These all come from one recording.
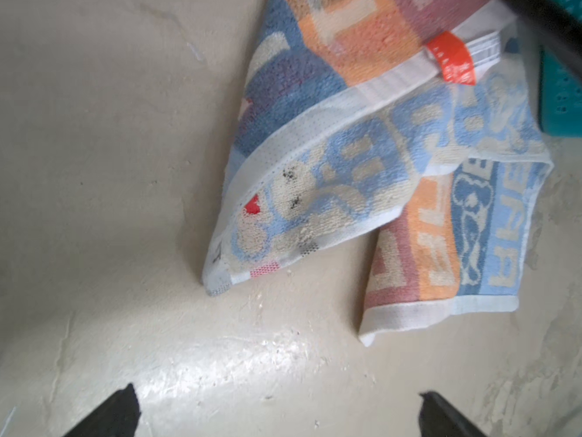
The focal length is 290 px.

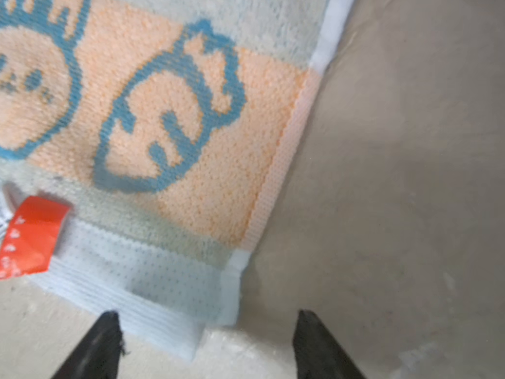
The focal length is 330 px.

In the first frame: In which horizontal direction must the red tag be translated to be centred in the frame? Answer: Left
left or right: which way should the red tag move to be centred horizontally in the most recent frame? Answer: Right
